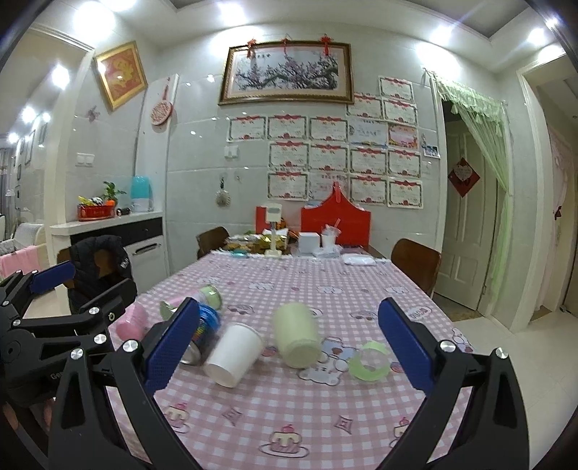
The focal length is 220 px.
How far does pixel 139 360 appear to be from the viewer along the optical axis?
0.061m

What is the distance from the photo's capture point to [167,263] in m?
1.652

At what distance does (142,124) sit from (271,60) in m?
1.208

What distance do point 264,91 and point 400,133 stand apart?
1.017m

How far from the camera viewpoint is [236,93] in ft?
4.533

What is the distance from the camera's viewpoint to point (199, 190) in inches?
60.75

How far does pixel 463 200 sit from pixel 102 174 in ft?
10.768

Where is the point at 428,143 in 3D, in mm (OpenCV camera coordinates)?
(1037, -687, 1305)

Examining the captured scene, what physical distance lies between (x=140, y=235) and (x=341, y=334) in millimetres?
1480

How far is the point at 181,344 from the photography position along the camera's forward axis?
0.086 m

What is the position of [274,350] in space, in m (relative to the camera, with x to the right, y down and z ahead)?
(-0.024, 0.208, 0.371)

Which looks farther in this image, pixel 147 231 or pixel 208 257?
pixel 147 231

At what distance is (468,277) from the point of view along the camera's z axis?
1.763 metres

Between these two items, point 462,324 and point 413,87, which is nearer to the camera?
point 413,87

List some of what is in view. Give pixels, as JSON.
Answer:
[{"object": "green tape ring", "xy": [368, 361]}]

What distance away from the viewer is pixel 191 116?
57.28 inches

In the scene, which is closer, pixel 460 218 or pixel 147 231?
pixel 147 231

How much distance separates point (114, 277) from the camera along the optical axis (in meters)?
0.924
